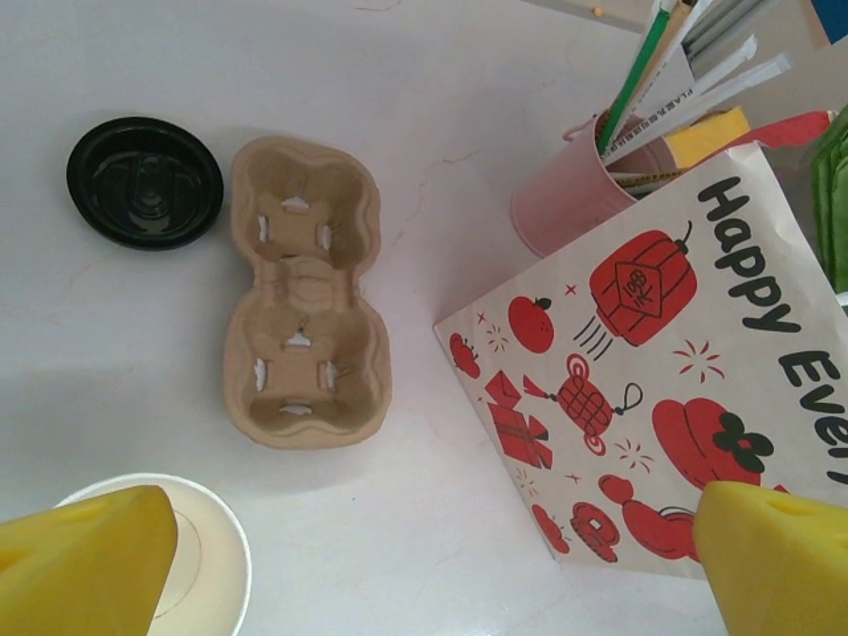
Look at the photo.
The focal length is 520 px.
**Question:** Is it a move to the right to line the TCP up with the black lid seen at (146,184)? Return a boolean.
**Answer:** false

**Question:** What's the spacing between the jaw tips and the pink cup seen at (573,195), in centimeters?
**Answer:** Around 37.9 cm, I'd say.

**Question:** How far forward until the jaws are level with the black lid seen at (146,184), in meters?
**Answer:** I'd say 0.282 m.

